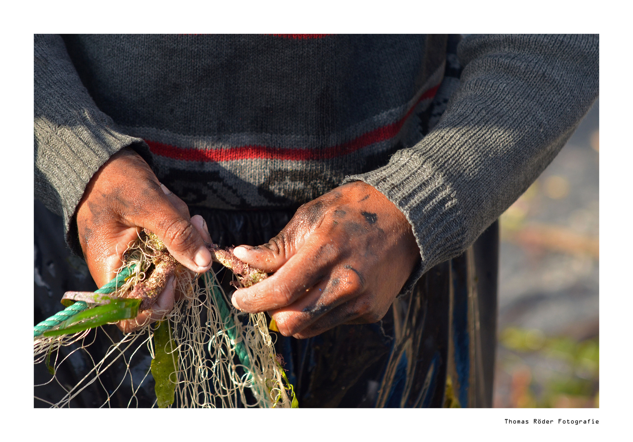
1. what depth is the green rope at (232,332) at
approximately 19.3 inches
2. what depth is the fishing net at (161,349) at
approximately 18.2 inches
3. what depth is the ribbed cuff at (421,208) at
approximately 16.4 inches
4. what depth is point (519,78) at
approximately 18.7 inches
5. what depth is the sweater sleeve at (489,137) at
approximately 17.8 inches
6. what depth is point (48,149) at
approximately 17.5 inches
